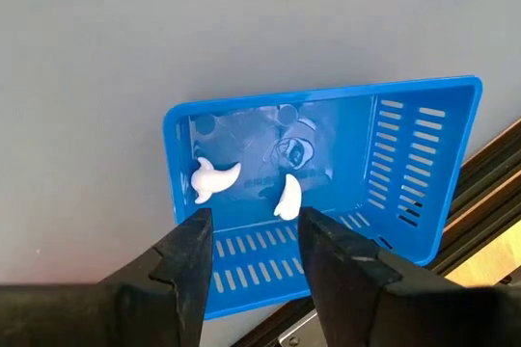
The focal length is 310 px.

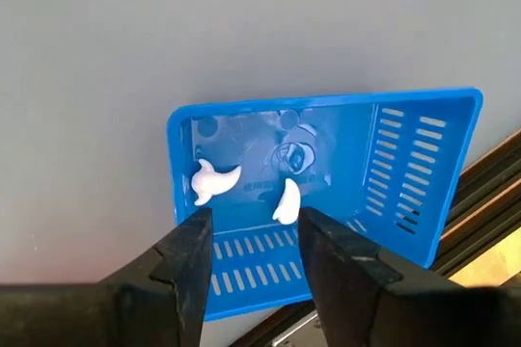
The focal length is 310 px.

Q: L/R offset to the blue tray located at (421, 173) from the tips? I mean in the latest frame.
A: right: 10.5 cm
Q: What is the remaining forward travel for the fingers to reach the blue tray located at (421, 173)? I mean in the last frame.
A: 7.6 cm
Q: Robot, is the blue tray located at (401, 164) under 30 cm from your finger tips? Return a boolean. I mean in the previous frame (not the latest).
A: true
